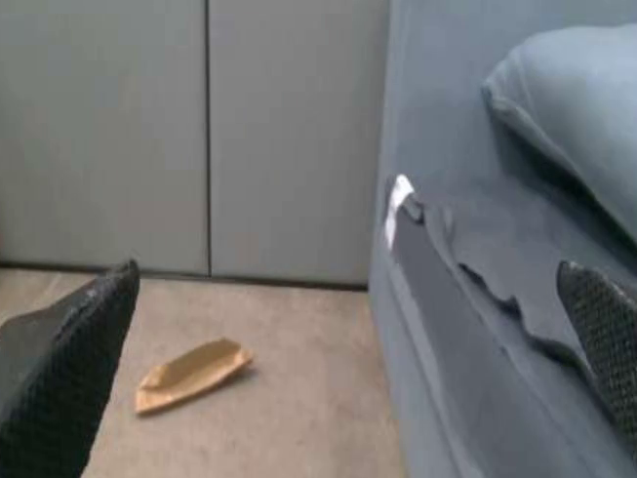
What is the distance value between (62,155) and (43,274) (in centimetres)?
23.0

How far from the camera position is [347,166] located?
114.9 centimetres

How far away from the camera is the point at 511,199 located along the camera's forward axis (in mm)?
774

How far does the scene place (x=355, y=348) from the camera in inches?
40.08

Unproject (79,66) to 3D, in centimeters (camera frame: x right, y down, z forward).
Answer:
(-53.7, -28.9, 106.5)

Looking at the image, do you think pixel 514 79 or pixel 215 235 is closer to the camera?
pixel 514 79

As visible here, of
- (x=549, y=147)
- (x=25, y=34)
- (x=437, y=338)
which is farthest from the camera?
(x=25, y=34)

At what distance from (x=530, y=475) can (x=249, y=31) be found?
90.2 cm

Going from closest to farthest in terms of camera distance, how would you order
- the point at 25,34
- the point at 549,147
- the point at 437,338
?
the point at 437,338 < the point at 549,147 < the point at 25,34

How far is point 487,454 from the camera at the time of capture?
1.403ft

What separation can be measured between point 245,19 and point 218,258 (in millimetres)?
431

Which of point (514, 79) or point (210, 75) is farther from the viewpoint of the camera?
point (210, 75)

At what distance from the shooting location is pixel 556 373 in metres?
0.373

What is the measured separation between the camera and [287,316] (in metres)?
1.097

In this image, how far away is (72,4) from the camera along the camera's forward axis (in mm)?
1031

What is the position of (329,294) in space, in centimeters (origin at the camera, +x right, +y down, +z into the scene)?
(2.6, 10.6, 120.7)

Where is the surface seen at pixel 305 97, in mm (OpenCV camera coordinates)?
(-30, -242, 1102)

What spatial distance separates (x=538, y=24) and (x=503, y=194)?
0.294 metres

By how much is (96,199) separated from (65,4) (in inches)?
12.99

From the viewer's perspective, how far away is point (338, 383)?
0.914 metres

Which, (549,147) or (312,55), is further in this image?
(312,55)

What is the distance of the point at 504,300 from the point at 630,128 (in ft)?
0.893

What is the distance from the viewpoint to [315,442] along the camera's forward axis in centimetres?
77.4
